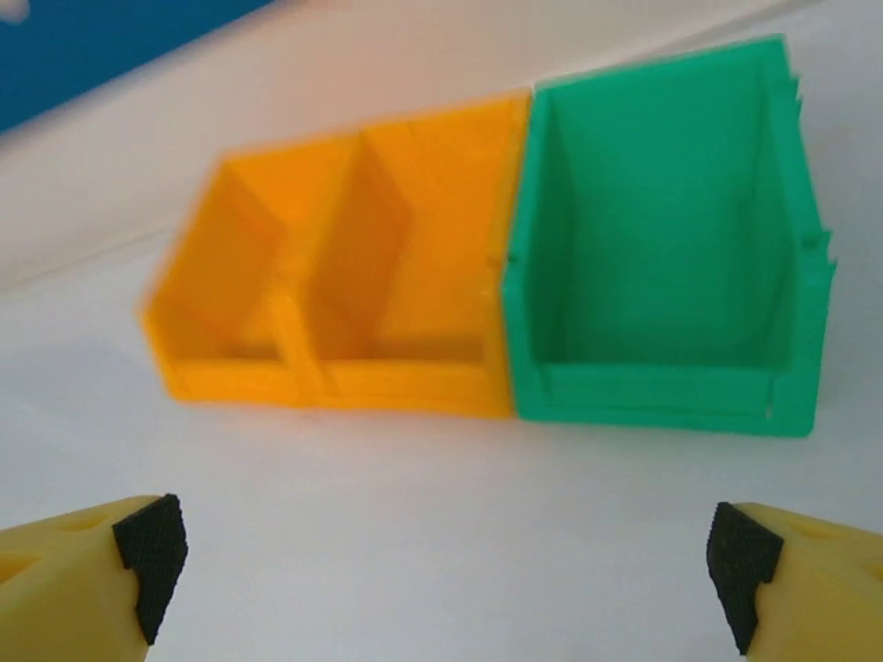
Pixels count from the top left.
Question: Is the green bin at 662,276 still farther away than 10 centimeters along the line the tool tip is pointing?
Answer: Yes.

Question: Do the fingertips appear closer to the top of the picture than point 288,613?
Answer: Yes.

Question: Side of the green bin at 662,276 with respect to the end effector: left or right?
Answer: Right.

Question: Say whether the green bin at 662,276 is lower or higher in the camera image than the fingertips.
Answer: Higher.

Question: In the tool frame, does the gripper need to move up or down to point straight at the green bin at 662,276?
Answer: Down.

